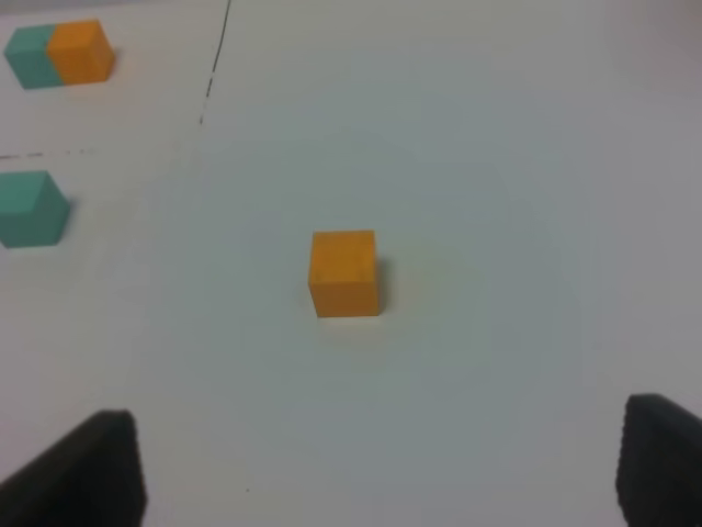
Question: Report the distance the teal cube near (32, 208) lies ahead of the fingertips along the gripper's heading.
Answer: 34.7 centimeters along the approach axis.

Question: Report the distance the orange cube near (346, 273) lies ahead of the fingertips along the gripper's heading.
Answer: 27.3 centimeters along the approach axis.

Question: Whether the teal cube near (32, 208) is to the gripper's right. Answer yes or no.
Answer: No.

